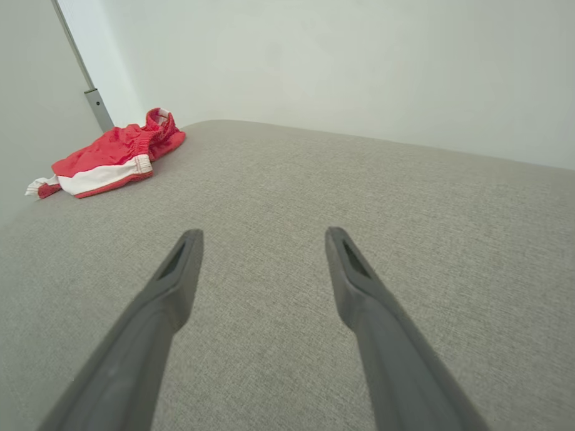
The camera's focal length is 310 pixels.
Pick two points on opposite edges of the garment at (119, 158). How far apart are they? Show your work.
True span ≈ 24.4 cm
Edge pixels: (37, 197), (178, 130)
Span in pixels = sqrt((178 - 37)^2 + (197 - 130)^2) = 156 px
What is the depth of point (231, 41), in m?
0.683
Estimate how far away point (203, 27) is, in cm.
71.2
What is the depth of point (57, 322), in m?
0.265
